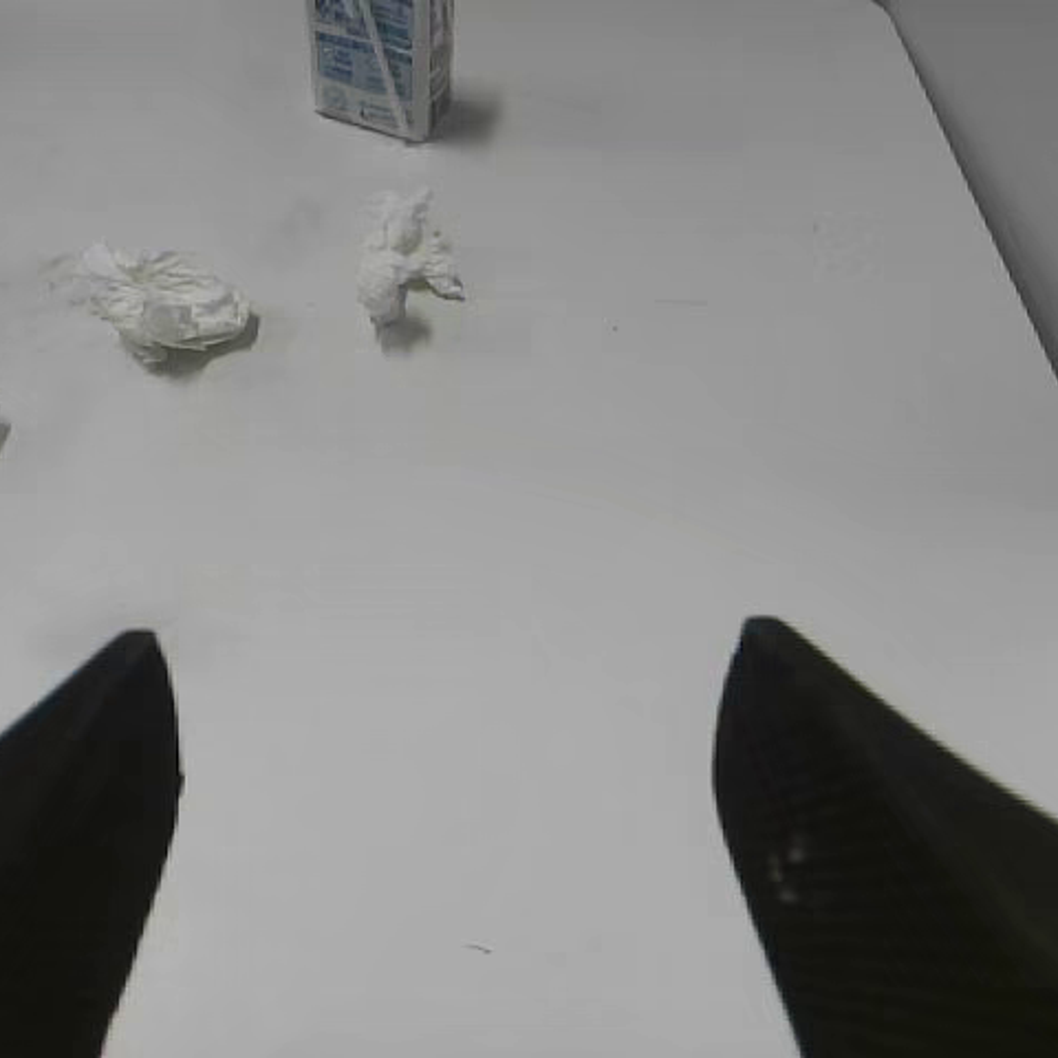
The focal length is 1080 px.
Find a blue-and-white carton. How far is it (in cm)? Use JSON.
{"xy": [382, 56], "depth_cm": 51.0}
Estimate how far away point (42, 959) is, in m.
0.085
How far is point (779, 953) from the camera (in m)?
0.106
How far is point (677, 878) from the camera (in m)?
0.318
